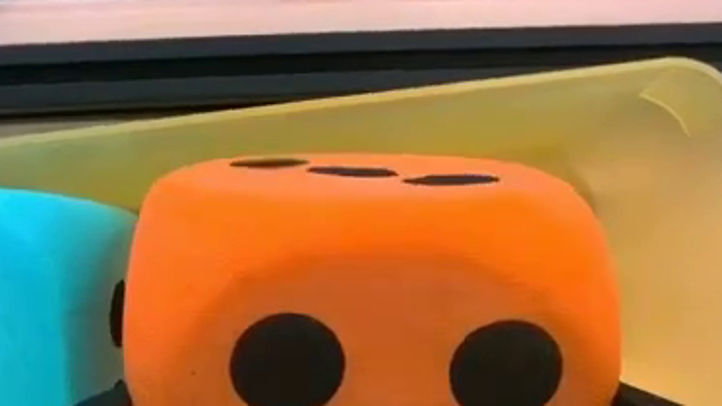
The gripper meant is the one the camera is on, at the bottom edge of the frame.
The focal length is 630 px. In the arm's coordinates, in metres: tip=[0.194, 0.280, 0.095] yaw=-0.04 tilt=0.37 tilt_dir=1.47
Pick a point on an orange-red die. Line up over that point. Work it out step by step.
Orange-red die: at (372, 312)
Spot straight below the gripper: (373, 404)
Gap right in the image ≈ -0.003 m
Gap up in the image ≈ 0.016 m
Image right, in the arm's axes = (cos(yaw), sin(yaw)) = (cos(-0.04), sin(-0.04)) = (0.999, -0.040)
Image up, in the arm's axes = (-sin(yaw), cos(yaw)) = (0.040, 0.999)
Move = gap right * image right + gap up * image up = -0.003 * (0.999, -0.040) + 0.016 * (0.040, 0.999) = (-0.002, 0.016) m
Target = tip + move = (0.194, 0.280) + (-0.002, 0.016) = (0.192, 0.296) m
Length of the move = sqrt((-0.002)^2 + 0.016^2) = 0.016 m
Lined up already (within 0.02 m)? 0.016 < 0.02, so yes
